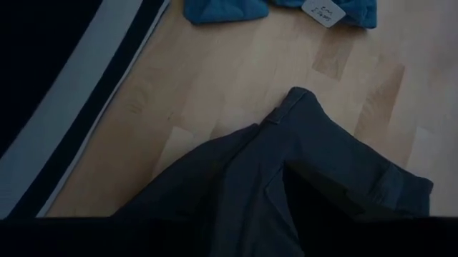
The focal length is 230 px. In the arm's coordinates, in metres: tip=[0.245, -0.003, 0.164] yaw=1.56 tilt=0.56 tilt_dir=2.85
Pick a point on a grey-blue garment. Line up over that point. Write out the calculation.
Grey-blue garment: pixel (207, 13)
Spot straight below the gripper: (215, 173)
Error right in the picture: about -0.015 m
Error up in the picture: about 0.189 m
Picture right, in the arm's axes = (cos(yaw), sin(yaw)) = (cos(1.56), sin(1.56)) = (0.011, 1.000)
Picture up, in the arm's axes = (-sin(yaw), cos(yaw)) = (-1.000, 0.011)
Move = error right * picture right + error up * picture up = -0.015 * (0.011, 1.000) + 0.189 * (-1.000, 0.011) = (-0.189, -0.013) m
Target = tip + move = (0.245, -0.003) + (-0.189, -0.013) = (0.056, -0.016) m
Length of the move = sqrt((-0.189)^2 + (-0.013)^2) = 0.189 m
Lined up before moving (within 0.02 m)? 0.189 >= 0.02, so no
